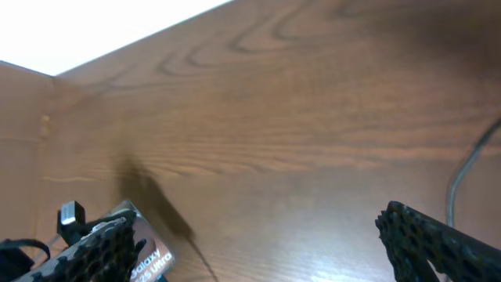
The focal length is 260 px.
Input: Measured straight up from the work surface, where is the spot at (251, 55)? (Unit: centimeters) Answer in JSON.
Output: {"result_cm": 0}
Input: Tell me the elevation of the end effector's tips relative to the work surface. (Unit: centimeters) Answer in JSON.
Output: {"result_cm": 31}
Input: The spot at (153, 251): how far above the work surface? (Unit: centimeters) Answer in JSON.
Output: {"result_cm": 7}
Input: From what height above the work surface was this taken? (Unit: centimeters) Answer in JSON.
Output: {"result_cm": 40}
